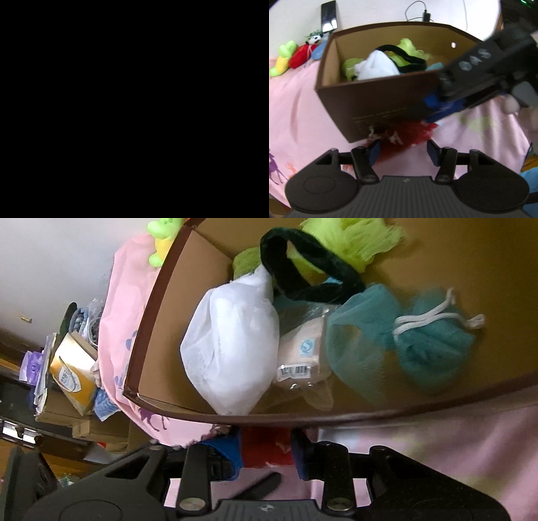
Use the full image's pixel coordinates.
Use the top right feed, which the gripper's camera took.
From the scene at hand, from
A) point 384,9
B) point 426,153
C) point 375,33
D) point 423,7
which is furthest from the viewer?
point 423,7

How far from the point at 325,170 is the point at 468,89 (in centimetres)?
10.8

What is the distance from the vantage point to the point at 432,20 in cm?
64.6

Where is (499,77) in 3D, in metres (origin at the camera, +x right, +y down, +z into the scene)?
(0.070, -0.026, 0.074)

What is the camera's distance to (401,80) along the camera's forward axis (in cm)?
10.3

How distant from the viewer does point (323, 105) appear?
3.87 inches

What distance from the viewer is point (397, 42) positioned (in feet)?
0.916

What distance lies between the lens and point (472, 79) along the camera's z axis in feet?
0.221

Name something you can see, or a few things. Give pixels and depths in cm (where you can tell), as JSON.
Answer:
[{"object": "brown cardboard box", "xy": [378, 107], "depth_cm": 12.4}, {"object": "red mesh pouf", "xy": [405, 134]}]

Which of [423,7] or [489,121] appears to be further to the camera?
[423,7]

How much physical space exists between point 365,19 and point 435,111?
63.3 centimetres

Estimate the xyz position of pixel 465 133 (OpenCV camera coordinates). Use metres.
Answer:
(0.097, 0.037, 0.194)

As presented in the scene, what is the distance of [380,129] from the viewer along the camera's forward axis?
16.2 cm

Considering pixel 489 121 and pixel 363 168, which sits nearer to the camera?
pixel 363 168

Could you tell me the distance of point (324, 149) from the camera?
0.158m

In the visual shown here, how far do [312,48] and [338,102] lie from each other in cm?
46.9

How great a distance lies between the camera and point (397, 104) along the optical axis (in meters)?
0.130

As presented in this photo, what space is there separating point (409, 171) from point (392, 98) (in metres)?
0.099
